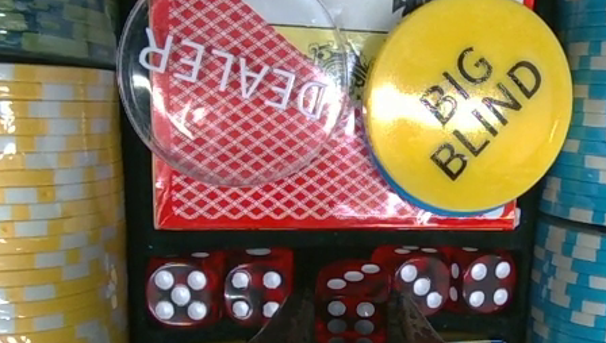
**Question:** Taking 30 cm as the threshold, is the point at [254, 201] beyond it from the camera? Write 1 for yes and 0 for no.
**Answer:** 0

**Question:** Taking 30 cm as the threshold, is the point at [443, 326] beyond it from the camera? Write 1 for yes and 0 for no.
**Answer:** 0

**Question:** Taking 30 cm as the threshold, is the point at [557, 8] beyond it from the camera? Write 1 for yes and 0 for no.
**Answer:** 0

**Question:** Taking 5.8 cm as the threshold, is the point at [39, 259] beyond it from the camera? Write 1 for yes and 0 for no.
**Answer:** 1

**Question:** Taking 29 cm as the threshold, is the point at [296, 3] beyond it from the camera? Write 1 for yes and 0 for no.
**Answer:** 0

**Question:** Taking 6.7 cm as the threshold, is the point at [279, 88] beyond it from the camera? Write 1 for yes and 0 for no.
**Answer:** 1

